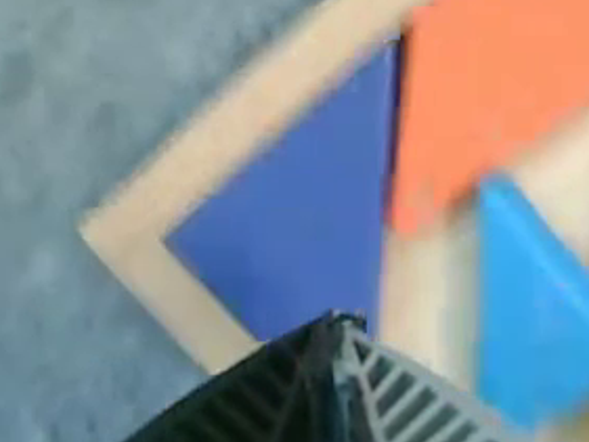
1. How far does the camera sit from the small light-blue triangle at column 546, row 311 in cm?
14
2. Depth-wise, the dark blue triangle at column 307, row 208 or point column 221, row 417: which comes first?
point column 221, row 417
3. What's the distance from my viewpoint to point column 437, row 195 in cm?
14
